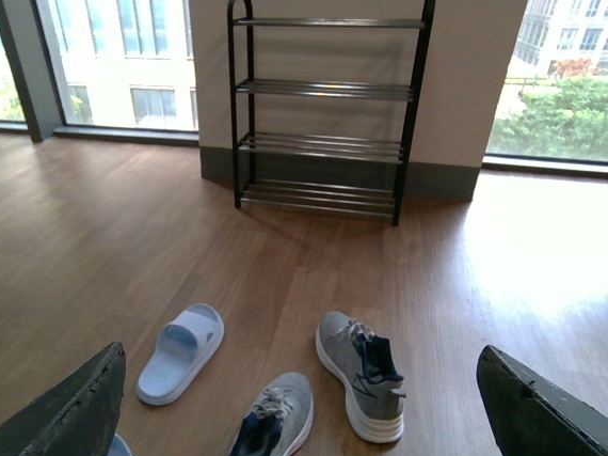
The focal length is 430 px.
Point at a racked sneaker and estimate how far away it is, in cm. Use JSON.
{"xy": [277, 424], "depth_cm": 57.9}
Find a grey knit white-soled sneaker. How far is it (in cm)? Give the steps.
Position in the image: (357, 357)
Opposite edges: (336, 312), (397, 439)
Size in the image = sqrt((397 - 336)**2 + (439 - 312)**2) = 141 px
Real size ~ 23.9 cm
Distance = focal length * real size / size in the image = 430 * 23.9 / 141 = 72.9 cm
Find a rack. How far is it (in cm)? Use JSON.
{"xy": [303, 194], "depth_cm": 143.2}
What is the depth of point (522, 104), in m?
1.618
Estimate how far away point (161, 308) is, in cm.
93.2
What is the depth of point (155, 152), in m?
1.839
